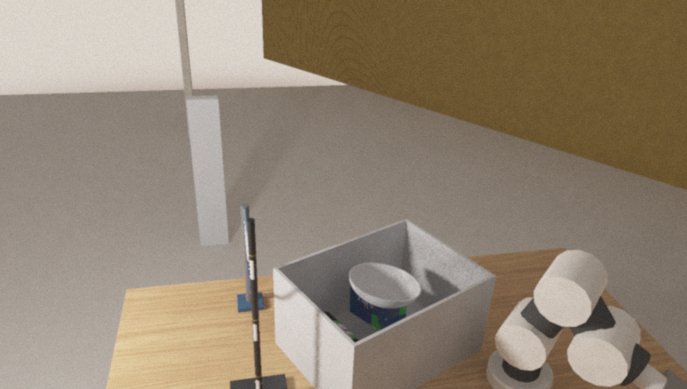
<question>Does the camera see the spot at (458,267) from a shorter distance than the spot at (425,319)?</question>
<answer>no</answer>
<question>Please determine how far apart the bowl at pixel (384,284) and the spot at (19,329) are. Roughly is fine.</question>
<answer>approximately 2.0 m</answer>
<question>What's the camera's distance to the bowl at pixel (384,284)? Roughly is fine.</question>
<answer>approximately 1.4 m</answer>
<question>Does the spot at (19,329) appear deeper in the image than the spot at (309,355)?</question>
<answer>yes</answer>
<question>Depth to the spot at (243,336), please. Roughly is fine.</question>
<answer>approximately 1.4 m</answer>
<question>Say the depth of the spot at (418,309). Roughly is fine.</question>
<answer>approximately 1.5 m</answer>
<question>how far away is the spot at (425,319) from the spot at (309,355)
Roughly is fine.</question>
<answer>approximately 0.3 m</answer>
